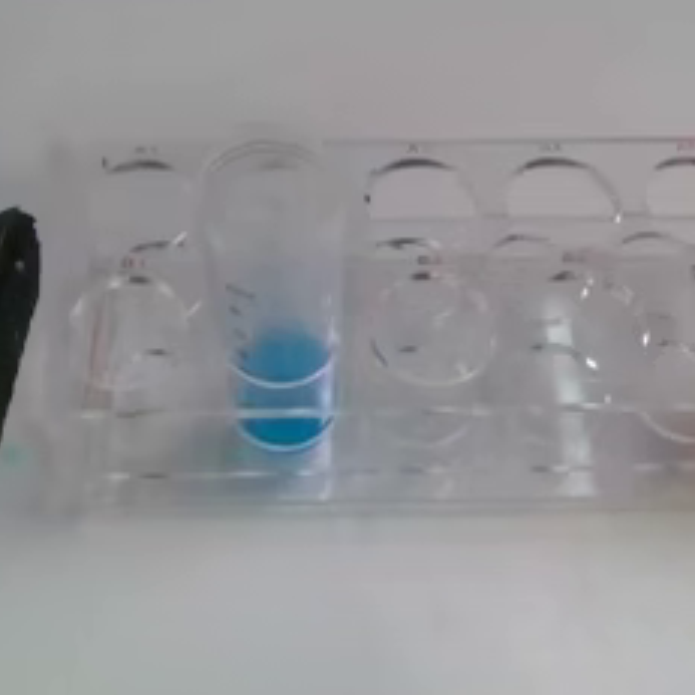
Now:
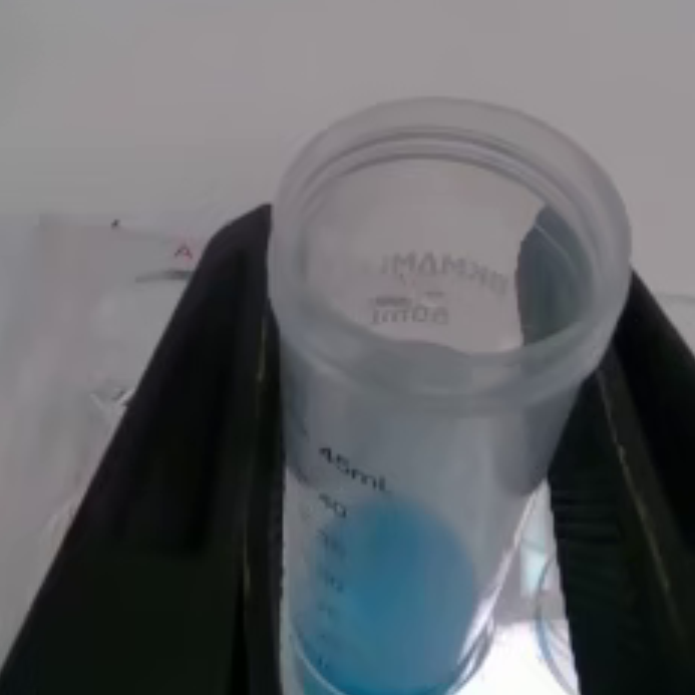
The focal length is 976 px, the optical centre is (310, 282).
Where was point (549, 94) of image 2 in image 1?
[419, 33]
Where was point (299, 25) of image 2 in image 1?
[227, 6]
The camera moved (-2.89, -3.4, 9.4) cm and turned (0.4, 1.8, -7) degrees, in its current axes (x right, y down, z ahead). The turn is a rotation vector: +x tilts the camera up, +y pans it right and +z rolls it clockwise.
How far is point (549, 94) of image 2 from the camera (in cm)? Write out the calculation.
In image 1: (419, 33)
Lens distortion: small
Without the rotation = (419, 33) rotated by (-0.4, -1.8, 7) degrees = (417, 54)
Disparity in x = 417 − 549 = -132 px
Pixels from centre = 417 − 310 = 107 px
Depth = (focal length × move right − pixels from centre × move ahead) / disparity = (976 × (-2.89) − 107 × 9.4) / (-132) = (-2820.64 − 1005.8) / (-132) = -3826.44 / (-132) = 29.0 cm
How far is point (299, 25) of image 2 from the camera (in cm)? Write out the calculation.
In image 1: (227, 6)
Lens distortion: small
Without the rotation = (227, 6) rotated by (-0.4, -1.8, 7) degrees = (230, 3)
Disparity in x = 230 − 299 = -69 px
Pixels from centre = 230 − 310 = -80 px
Depth = (focal length × move right − pixels from centre × move ahead) / disparity = (976 × (-2.89) − (-80) × 9.4) / (-69) = (-2820.64 − (-752)) / (-69) = -2068.64 / (-69) = 30.0 cm
